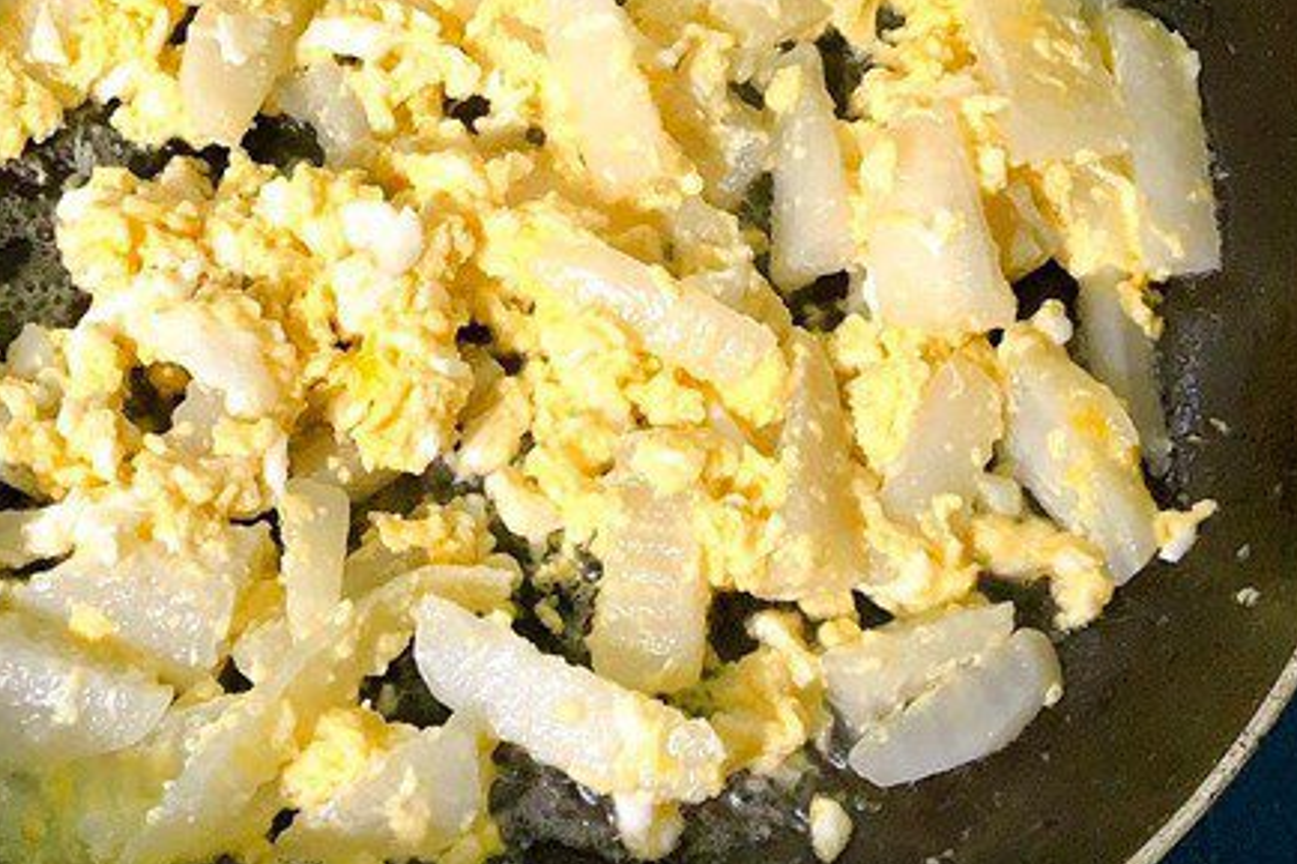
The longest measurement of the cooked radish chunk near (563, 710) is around 5 centimeters.
